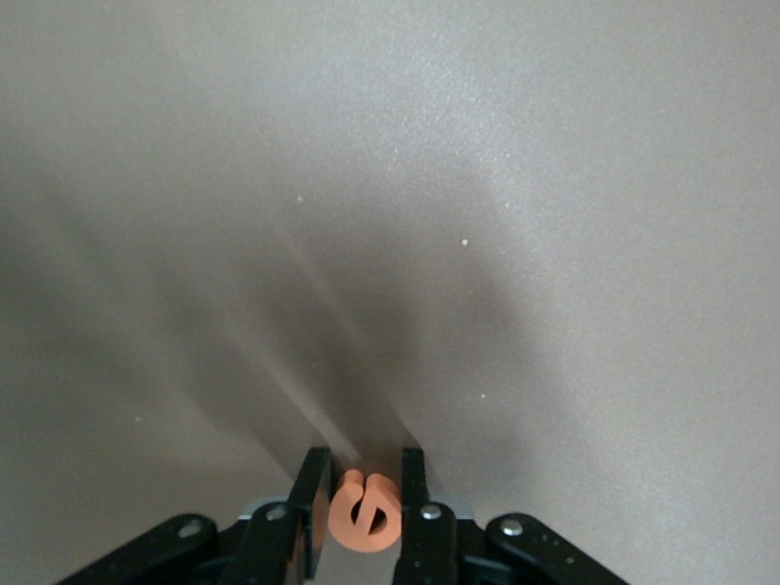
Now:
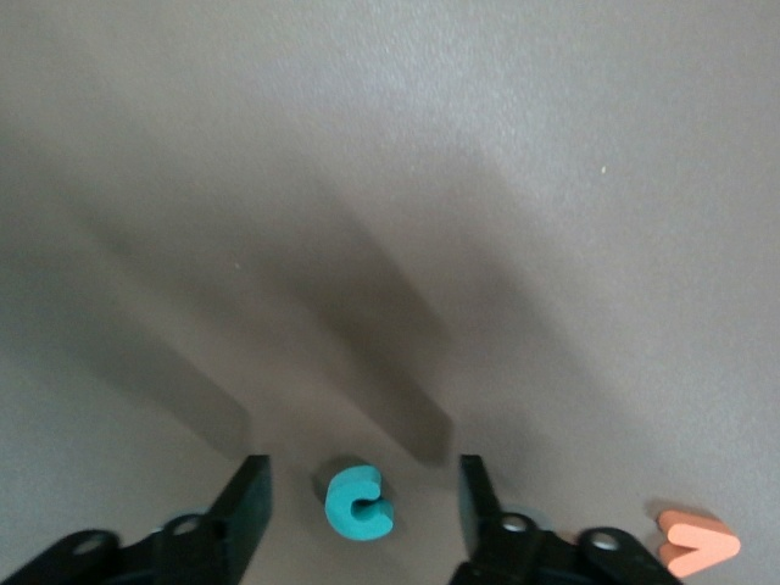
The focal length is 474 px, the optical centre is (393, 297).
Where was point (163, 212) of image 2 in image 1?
[76, 362]
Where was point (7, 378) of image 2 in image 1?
out of view
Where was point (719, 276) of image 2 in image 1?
[572, 500]
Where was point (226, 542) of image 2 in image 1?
on the gripper
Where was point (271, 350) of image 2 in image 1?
[158, 498]
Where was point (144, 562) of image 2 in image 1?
on the gripper
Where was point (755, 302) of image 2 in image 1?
[600, 526]
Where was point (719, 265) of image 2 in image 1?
[573, 491]
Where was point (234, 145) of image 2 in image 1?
[153, 318]
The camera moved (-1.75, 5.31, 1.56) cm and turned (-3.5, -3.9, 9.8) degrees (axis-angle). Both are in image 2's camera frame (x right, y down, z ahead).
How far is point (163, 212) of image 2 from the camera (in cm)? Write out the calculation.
Match in image 1: (76, 362)
Lens distortion: small
Corrected for the turn = (76, 362) rotated by (3.5, 3.9, -9.8) degrees = (136, 378)
Shift in y = 378 - 212 = 166 px
Pixels from centre = 378 - 297 = 81 px
Depth = (focal length * move down - pixels from centre * move ahead) / shift = (474 * 5.31 - 81 * 1.56) / 166 = (2516.94 - 126.36) / 166 = 2390.58 / 166 = 14.4 cm
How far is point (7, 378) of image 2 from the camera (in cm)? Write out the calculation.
Match in image 1: out of view, so can't triangulate
Depth ≈ 15.9 cm
